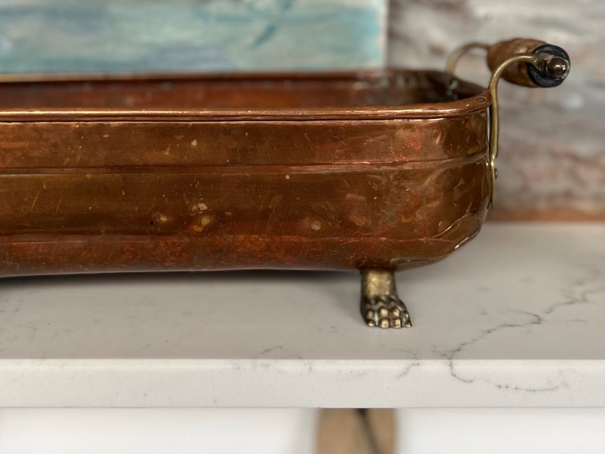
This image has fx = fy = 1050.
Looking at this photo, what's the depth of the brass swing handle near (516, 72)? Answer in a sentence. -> The brass swing handle near (516, 72) is at a depth of 502 millimetres.
